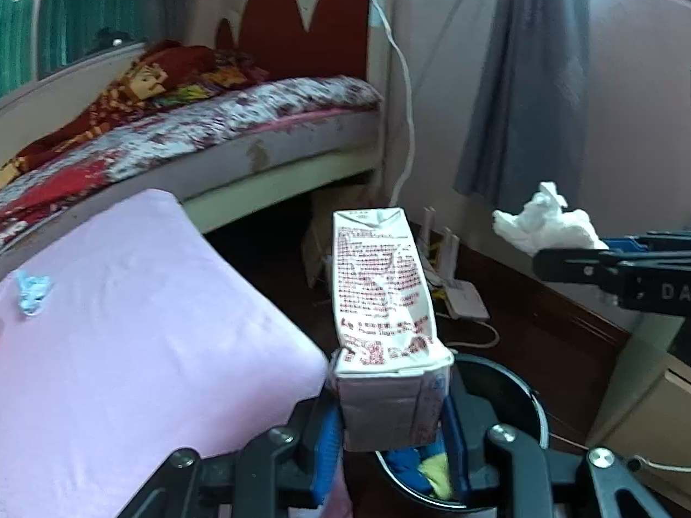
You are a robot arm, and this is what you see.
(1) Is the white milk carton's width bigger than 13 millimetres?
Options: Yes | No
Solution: Yes
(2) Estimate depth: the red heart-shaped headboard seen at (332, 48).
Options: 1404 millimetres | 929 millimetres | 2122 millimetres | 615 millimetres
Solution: 929 millimetres
